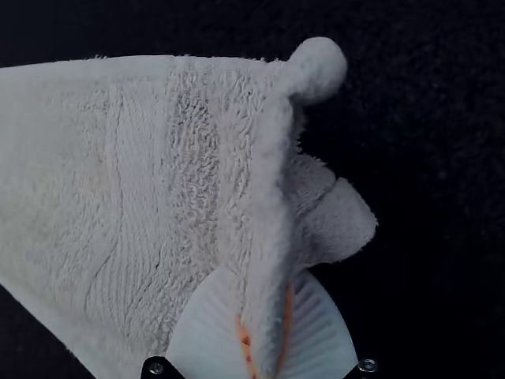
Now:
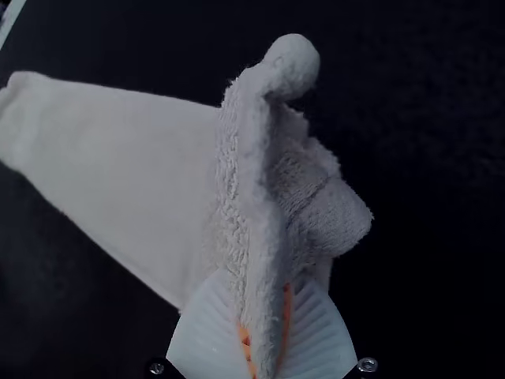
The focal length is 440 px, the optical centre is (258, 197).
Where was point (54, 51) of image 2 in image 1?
out of view
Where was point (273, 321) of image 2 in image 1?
moved
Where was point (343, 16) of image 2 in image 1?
out of view
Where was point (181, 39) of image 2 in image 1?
[21, 16]
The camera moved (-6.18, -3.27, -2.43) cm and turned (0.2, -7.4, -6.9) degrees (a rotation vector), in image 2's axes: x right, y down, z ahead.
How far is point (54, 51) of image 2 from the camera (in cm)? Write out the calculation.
In image 1: out of view, so can't triangulate
Estimated depth ≈ 37.5 cm
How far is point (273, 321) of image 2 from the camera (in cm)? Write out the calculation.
In image 1: it moved, so can't triangulate
Estimated depth ≈ 10.8 cm
